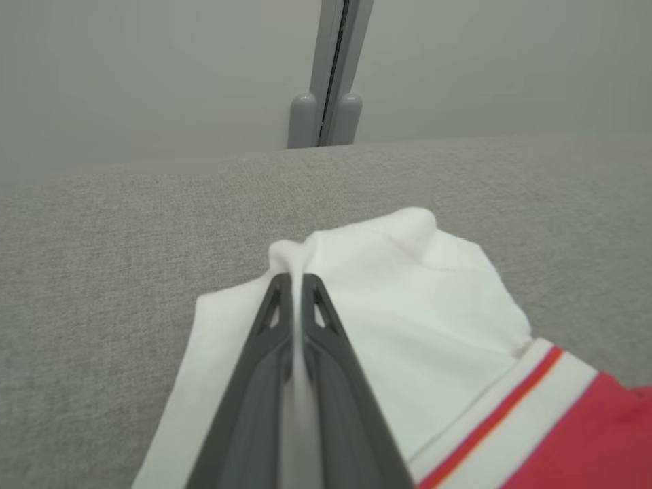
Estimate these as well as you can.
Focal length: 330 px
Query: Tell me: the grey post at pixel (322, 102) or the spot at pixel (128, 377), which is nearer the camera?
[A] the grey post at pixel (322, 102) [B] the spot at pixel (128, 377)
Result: B
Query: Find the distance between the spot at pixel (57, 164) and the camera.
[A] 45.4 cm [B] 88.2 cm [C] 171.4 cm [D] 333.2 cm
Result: A
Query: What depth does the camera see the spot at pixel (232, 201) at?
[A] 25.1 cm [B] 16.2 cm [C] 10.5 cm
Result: B
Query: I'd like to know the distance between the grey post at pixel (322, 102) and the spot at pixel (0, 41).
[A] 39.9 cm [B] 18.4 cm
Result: A
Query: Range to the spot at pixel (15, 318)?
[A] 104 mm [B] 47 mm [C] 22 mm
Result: A
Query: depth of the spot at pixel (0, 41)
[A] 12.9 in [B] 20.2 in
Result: A
